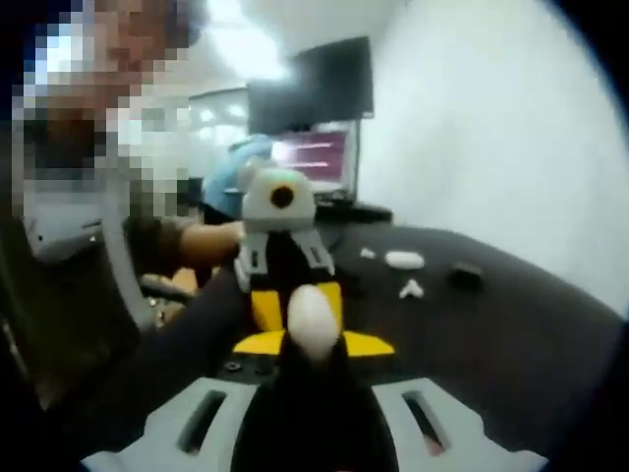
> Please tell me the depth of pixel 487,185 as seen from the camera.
Approx. 501 mm
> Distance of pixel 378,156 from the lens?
Approx. 1636 mm
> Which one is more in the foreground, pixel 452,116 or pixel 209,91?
Pixel 452,116
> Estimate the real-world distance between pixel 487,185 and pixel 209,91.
Approx. 3042 mm
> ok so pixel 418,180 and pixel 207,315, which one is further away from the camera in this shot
Pixel 418,180
